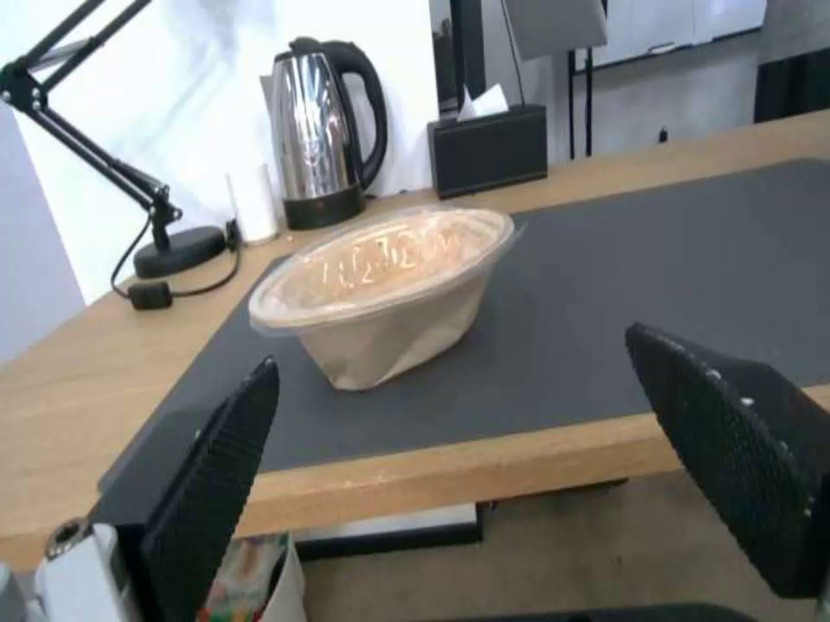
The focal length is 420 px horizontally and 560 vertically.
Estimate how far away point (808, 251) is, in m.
0.37
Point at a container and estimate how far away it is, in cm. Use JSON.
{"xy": [385, 305], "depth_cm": 25.3}
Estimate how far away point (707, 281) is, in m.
0.36
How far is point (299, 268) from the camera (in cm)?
35.1
